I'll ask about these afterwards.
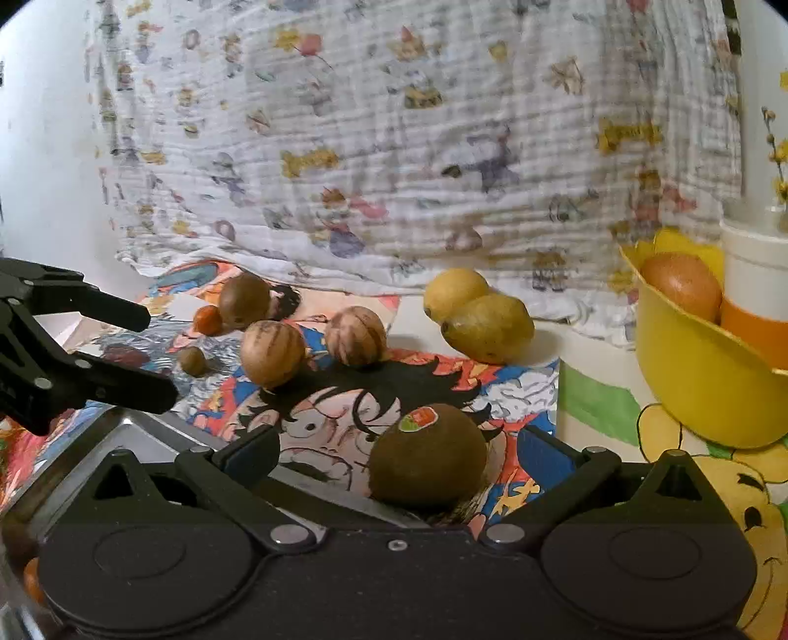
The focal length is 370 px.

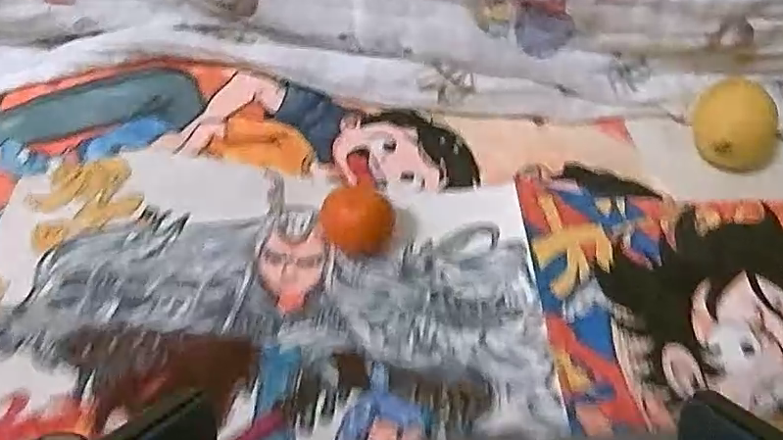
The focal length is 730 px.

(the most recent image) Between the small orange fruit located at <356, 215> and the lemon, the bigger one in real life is the lemon.
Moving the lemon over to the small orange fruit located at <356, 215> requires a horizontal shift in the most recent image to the left.
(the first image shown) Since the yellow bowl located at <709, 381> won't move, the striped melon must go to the right in the image to meet it.
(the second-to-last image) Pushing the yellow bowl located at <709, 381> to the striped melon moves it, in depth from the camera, farther
